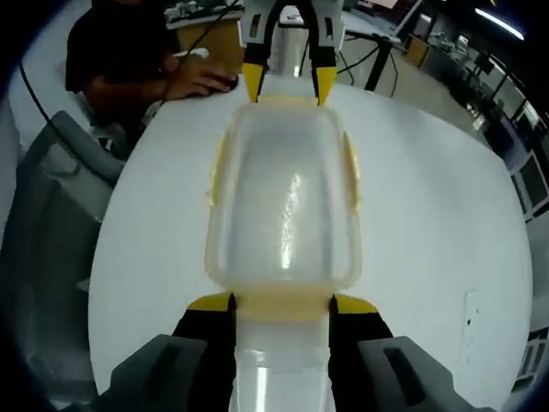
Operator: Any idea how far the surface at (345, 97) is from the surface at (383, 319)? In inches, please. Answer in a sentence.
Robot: The distance from the surface at (345, 97) to the surface at (383, 319) is 16 inches.
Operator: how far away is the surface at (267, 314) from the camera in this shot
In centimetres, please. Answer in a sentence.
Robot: The depth of the surface at (267, 314) is 11 centimetres.
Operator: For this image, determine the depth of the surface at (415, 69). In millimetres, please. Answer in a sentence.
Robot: From where the picture was taken, the surface at (415, 69) is about 2481 millimetres away.
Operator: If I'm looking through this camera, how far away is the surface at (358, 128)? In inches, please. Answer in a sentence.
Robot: The surface at (358, 128) lies at roughly 12 inches from the camera.
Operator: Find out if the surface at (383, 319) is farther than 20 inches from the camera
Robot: no
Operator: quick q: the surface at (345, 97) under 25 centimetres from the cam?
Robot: no
